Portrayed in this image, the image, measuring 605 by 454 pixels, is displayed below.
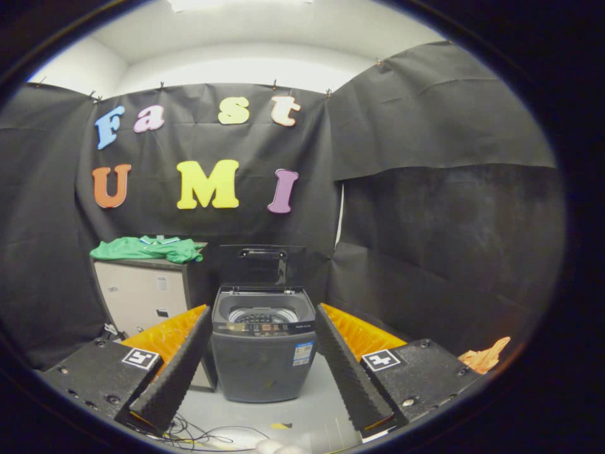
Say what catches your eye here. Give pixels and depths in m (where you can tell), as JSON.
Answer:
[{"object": "pale floor", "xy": [313, 403]}, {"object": "small top-loading washing machine", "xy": [263, 352], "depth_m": 0.529}, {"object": "cabinet", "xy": [142, 296], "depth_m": 0.475}]

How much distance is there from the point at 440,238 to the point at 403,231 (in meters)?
0.199

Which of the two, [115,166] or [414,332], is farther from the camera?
[115,166]

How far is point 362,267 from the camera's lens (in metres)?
1.038

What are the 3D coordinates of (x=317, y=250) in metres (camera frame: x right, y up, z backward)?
(0.097, -0.161, -1.240)

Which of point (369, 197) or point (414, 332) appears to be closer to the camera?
point (414, 332)

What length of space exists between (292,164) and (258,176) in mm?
224

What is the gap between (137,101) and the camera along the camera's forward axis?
0.741 m

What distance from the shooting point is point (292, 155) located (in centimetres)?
115.5

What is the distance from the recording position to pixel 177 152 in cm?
93.0

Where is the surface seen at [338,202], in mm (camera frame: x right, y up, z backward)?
(219, 167, -1213)

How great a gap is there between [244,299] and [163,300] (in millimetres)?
337

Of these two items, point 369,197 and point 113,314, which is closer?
point 113,314

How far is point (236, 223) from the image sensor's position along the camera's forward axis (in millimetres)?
1125

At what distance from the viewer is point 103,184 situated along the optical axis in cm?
77.7

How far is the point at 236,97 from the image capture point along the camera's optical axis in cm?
98.5

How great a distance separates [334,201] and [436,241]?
683 millimetres

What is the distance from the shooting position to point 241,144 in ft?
3.453
